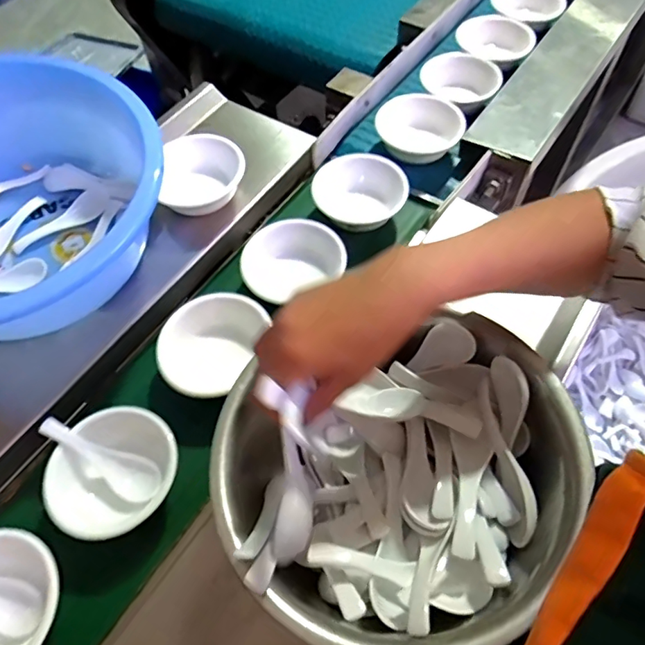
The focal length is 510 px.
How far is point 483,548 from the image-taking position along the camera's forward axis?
0.33 m

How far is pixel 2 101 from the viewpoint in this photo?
21.75 inches

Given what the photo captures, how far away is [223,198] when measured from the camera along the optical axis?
1.963 feet

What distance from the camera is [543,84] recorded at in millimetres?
683

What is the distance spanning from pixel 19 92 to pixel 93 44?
1.66 metres

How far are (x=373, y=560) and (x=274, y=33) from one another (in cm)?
85.0

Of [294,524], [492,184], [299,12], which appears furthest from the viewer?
[299,12]

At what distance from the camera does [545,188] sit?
0.89 metres

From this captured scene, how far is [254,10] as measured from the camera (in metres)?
0.90

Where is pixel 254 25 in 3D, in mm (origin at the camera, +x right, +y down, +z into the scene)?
(-118, -515, 878)

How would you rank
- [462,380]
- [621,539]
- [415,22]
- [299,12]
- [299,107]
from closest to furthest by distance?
[621,539]
[462,380]
[415,22]
[299,12]
[299,107]

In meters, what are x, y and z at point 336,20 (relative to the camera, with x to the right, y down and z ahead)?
(0.025, -0.522, 0.875)

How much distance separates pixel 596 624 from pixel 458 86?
2.310 ft

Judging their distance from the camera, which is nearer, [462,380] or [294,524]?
[294,524]

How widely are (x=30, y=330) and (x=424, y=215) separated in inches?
18.76

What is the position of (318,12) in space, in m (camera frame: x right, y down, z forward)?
(-0.007, -0.540, 0.882)

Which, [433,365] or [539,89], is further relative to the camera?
[539,89]

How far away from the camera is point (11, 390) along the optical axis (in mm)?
563

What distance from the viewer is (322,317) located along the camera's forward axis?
305 millimetres

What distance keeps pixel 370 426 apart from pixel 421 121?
45.0cm

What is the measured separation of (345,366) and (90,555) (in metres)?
0.30

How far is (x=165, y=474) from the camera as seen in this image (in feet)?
1.52

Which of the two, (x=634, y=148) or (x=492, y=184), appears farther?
(x=634, y=148)
